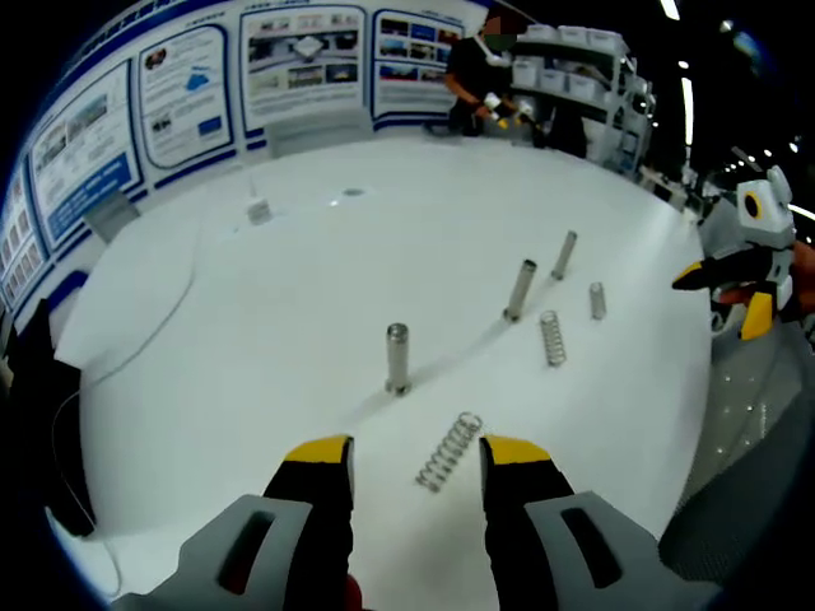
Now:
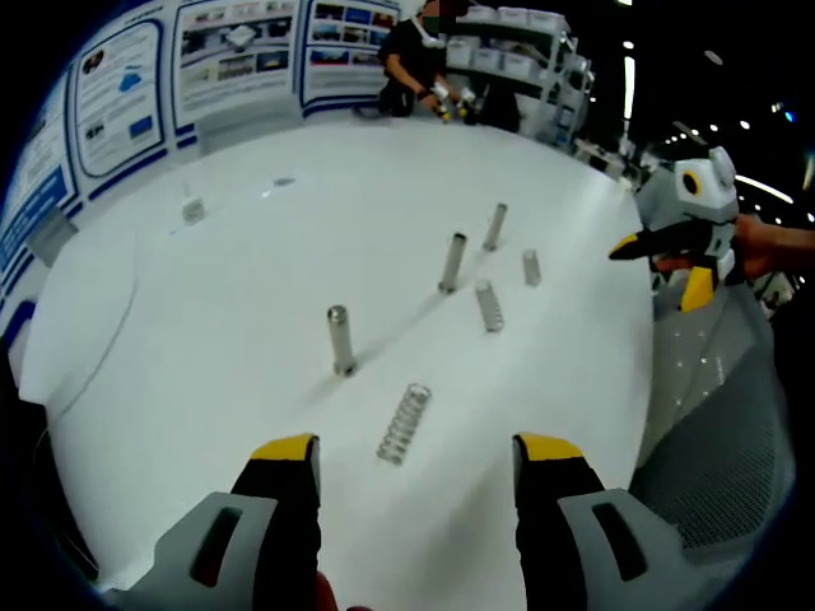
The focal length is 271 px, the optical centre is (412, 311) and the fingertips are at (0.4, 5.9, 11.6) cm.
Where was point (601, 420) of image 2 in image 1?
[644, 466]
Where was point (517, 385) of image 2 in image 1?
[570, 423]
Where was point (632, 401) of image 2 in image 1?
[676, 448]
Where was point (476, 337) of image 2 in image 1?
[536, 370]
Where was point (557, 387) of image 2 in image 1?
[608, 428]
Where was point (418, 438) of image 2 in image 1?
[461, 468]
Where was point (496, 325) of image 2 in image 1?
[557, 358]
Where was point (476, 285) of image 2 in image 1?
[542, 316]
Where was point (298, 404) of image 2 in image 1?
[344, 418]
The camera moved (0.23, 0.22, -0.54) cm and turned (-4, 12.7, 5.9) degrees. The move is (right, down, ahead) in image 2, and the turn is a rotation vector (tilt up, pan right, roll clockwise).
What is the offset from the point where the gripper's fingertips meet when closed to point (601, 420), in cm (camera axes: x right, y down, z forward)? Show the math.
In image 1: (644, 466)
Lens distortion: too large to triangulate
Depth by eye ≈ 17.1 cm
Right of the camera ≈ 15.7 cm
Down from the camera ≈ 9.1 cm
Offset = (right, down, depth) − fingertips = (15.7, 9.1, 17.1) − (0.4, 5.9, 11.6) = (15.3, 3.2, 5.5) cm
Between the fingers? no
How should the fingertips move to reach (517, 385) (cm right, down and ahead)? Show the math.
In image 1: (570, 423)
Lens distortion: too large to triangulate
Depth by eye ≈ 19.0 cm
Right of the camera ≈ 8.0 cm
Down from the camera ≈ 5.6 cm
Offset = (right, down, depth) − fingertips = (8.0, 5.6, 19.0) − (0.4, 5.9, 11.6) = (7.6, -0.3, 7.4) cm
Between the fingers? no
